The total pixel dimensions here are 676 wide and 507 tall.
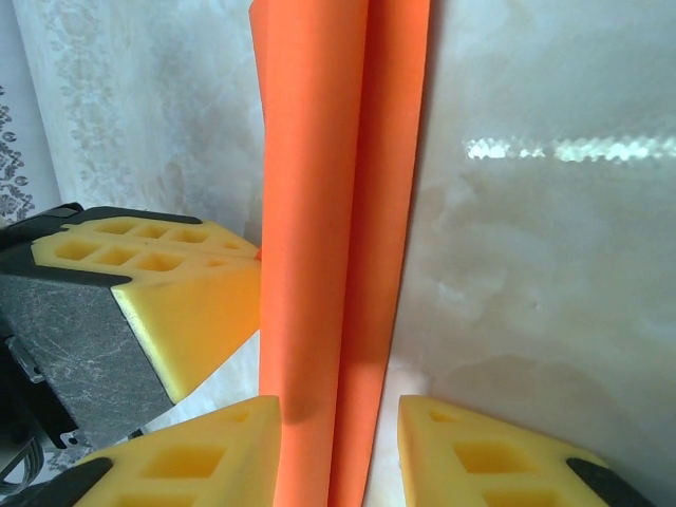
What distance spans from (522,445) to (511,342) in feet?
0.055

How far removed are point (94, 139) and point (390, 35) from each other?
318 millimetres

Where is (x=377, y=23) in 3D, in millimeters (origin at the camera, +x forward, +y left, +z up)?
(72, -7, 41)

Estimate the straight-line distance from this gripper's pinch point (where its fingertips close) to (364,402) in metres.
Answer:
0.011

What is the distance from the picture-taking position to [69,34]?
30.4cm

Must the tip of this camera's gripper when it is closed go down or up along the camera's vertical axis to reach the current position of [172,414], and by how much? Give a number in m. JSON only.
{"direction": "down", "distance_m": 0.081}

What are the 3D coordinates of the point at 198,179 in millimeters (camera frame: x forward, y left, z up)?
(169, 57, 32)

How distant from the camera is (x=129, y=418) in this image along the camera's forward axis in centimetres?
10.3

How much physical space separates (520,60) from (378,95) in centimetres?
2.4

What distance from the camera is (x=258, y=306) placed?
111 mm

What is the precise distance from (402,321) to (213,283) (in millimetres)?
47

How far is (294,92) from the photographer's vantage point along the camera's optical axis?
7.1 cm

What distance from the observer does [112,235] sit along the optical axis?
11.8 cm

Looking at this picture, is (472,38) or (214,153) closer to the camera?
(472,38)

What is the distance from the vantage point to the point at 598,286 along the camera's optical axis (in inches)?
2.38

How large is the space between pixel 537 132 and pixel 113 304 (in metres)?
0.090

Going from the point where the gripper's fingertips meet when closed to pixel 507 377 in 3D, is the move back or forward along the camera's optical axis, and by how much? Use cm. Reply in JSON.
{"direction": "back", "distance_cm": 1.7}

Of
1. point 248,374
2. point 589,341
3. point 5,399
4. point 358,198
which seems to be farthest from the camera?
point 248,374

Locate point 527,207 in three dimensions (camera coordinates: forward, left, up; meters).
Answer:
(0.066, -0.030, 0.008)

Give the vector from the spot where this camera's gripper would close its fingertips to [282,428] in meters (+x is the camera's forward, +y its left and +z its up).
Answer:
(0.002, 0.014, -0.004)

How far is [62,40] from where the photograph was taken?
0.327m

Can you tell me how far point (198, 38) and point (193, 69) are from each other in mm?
11

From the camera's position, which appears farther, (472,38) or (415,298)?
(415,298)

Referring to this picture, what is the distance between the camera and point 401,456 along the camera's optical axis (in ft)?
0.294

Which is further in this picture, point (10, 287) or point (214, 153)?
point (214, 153)

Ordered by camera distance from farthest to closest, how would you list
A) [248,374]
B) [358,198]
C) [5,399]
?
[248,374] → [5,399] → [358,198]

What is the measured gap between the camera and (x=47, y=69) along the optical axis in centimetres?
42.2
